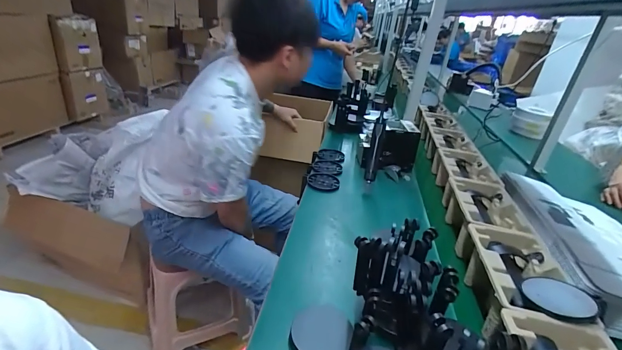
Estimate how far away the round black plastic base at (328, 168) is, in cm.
103.9
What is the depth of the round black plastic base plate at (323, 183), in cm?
95.9
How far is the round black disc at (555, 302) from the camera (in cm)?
50.7
